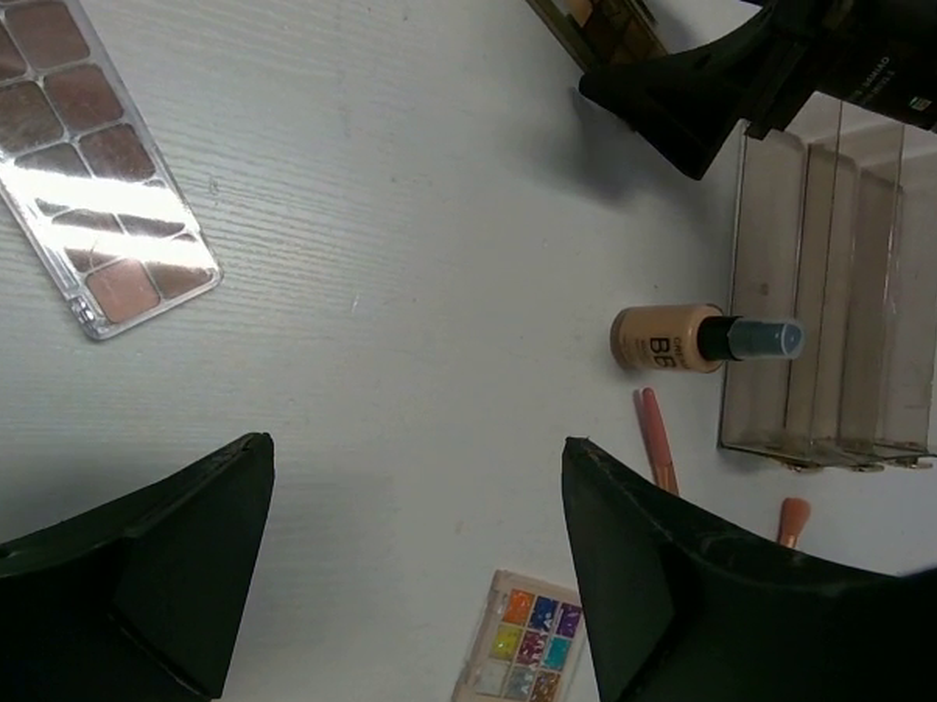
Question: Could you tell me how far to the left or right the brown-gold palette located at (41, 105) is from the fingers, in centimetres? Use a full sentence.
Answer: The side-to-side move that centers the gripper on the brown-gold palette located at (41, 105) is 13.0 cm to the left.

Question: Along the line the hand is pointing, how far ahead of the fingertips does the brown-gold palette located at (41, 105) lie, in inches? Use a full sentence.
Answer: Ignoring sideways offset, the brown-gold palette located at (41, 105) is ahead of the fingertips along the gripper's axis by 4.7 in.

